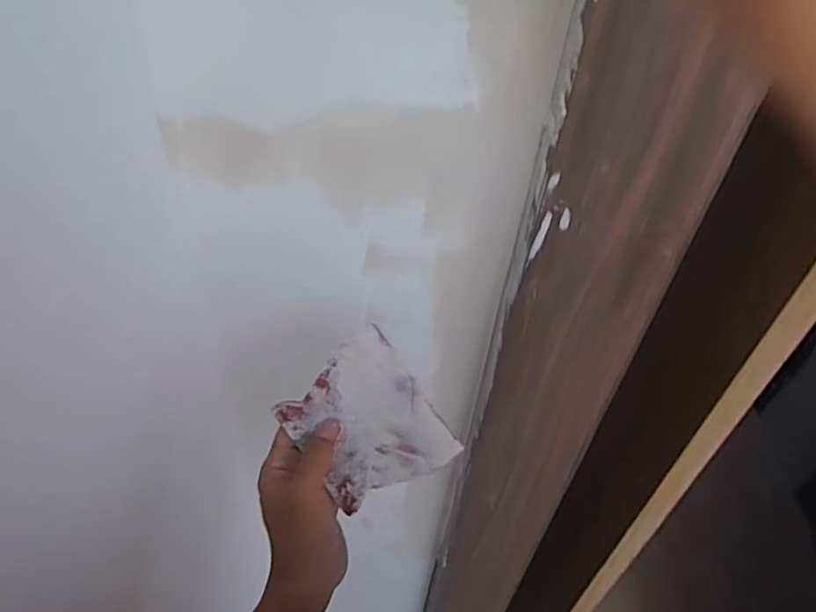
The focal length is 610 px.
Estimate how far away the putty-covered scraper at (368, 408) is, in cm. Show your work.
Opposite edges: (339, 347), (429, 474)
Actual span: about 12.5 cm
Span in pixels = sqrt((429 - 339)^2 + (474 - 347)^2) = 156 px
Depth = focal length * actual span / span in pixels = 610 * 12.5 / 156 = 48.9 cm
